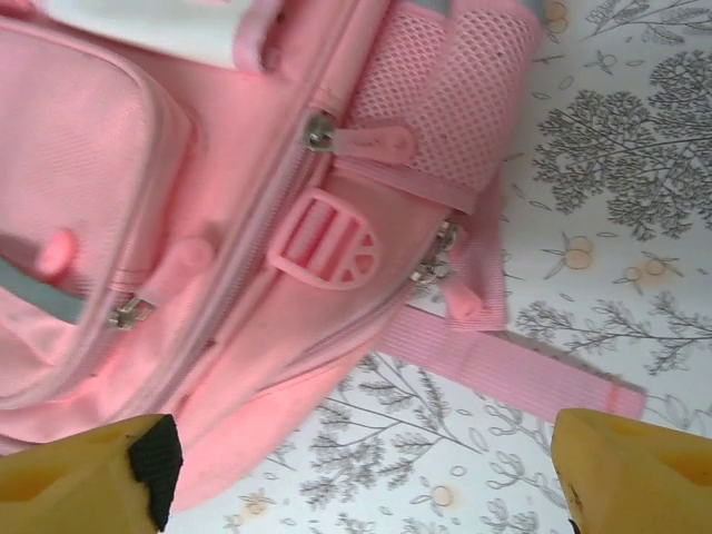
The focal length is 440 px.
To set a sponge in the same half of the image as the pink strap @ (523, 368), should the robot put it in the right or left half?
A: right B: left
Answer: A
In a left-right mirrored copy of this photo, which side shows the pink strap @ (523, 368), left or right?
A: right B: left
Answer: B
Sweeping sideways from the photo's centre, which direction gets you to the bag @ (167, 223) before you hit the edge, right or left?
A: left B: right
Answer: A
